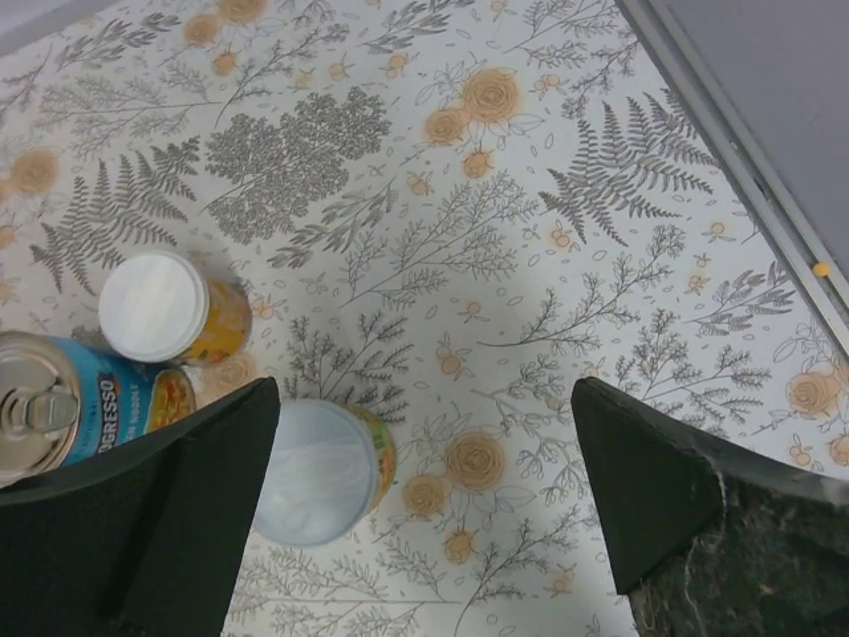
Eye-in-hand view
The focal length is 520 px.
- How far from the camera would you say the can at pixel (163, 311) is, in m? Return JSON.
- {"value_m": 0.302}
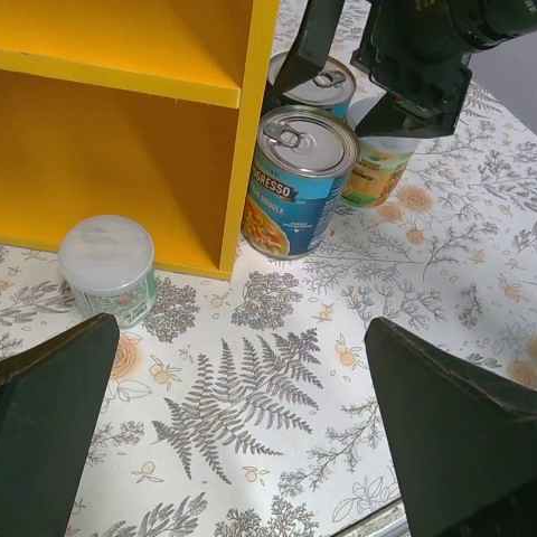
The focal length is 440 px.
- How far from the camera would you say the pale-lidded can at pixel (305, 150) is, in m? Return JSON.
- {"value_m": 0.348}
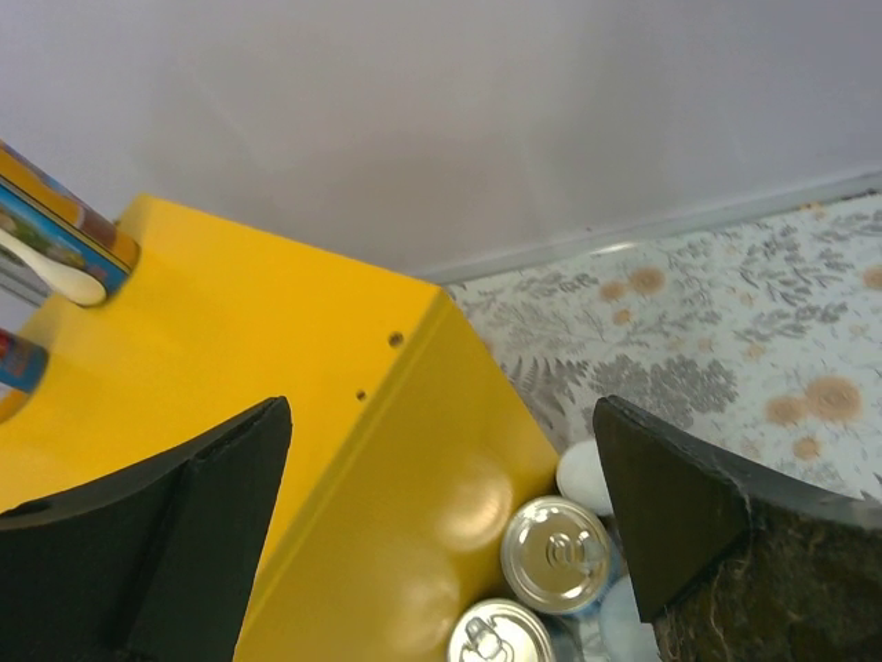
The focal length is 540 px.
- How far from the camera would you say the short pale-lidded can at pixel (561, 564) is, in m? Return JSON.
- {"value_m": 0.414}
